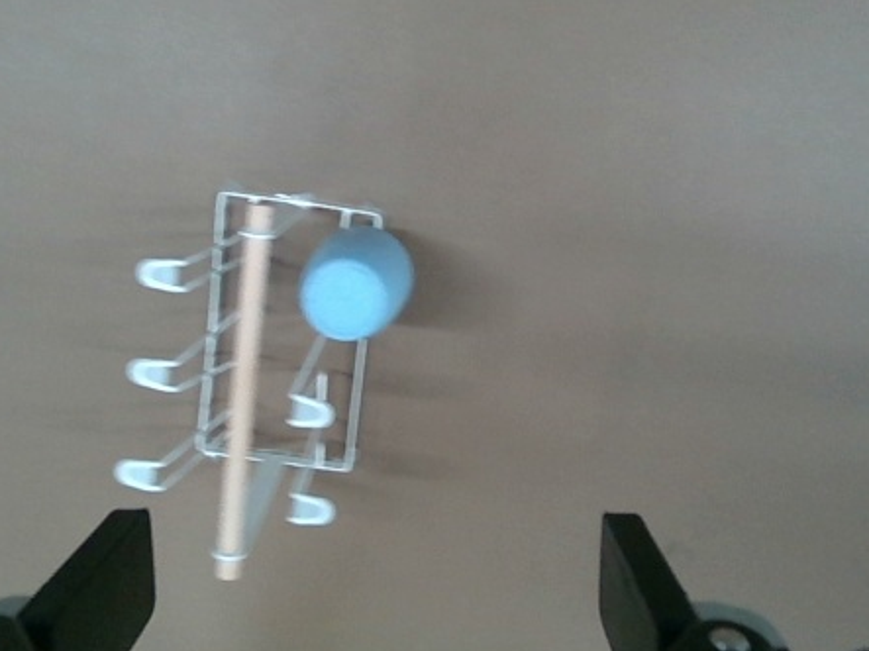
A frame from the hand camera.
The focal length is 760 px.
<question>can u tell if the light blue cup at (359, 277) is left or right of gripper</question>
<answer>left</answer>
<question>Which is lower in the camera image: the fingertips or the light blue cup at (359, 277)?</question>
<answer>the fingertips</answer>
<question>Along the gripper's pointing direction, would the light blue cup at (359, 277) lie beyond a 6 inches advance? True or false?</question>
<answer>true</answer>
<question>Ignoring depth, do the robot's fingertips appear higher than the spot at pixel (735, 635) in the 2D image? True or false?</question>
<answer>true</answer>
